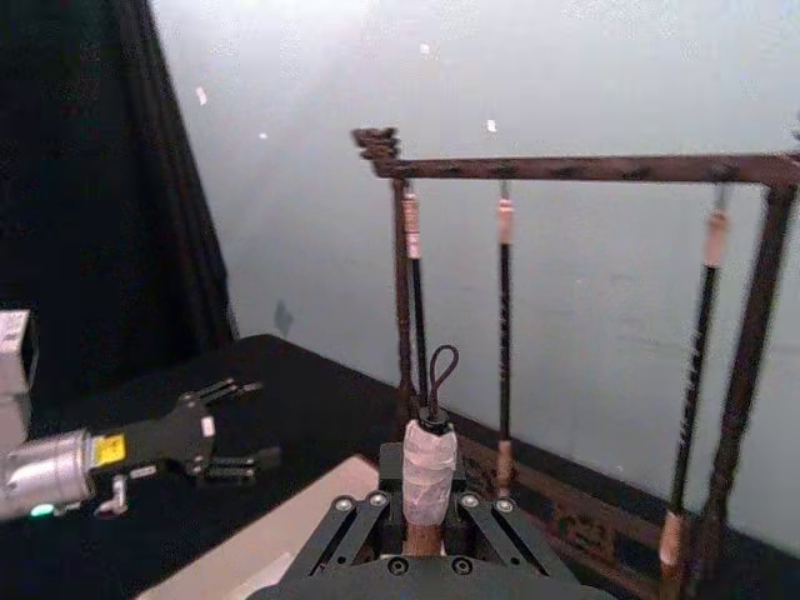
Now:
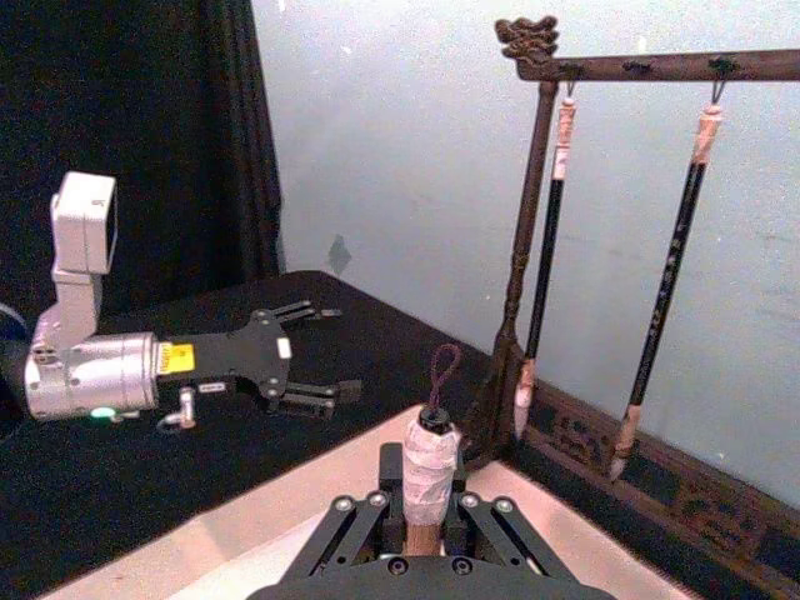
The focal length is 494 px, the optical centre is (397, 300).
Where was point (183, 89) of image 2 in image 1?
[120, 182]
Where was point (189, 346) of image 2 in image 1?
[120, 437]
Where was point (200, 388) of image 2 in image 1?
[132, 474]
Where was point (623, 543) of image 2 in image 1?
hidden
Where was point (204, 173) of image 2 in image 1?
[149, 256]
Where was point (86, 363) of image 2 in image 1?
[22, 467]
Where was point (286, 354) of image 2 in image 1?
[210, 431]
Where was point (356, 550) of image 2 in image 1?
on the gripper
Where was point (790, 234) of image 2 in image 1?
[629, 273]
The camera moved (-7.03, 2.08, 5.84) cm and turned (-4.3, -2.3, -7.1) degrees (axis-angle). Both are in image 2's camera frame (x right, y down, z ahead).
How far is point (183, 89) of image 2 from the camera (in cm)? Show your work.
Match in image 1: (120, 182)
Lens distortion: small
With the camera's turn undone = (120, 182) rotated by (4.3, 2.3, 7.1) degrees = (158, 112)
Disparity in x = 158 - 183 = -25 px
Pixels from centre = 158 - 397 = -239 px
Depth = (focal length * move right - pixels from centre * move ahead) / disparity = (494 * (-7.03) - (-239) * 5.84) / (-25) = (-3472.82 - (-1395.76)) / (-25) = -2077.06 / (-25) = 83.1 cm
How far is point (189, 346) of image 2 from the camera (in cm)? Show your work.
Match in image 1: (120, 437)
Lens distortion: small
With the camera's turn undone = (120, 437) rotated by (4.3, 2.3, 7.1) degrees = (137, 363)
Disparity in x = 137 - 189 = -52 px
Pixels from centre = 137 - 397 = -260 px
Depth = (focal length * move right - pixels from centre * move ahead) / disparity = (494 * (-7.03) - (-260) * 5.84) / (-52) = (-3472.82 - (-1518.4)) / (-52) = -1954.42 / (-52) = 37.6 cm
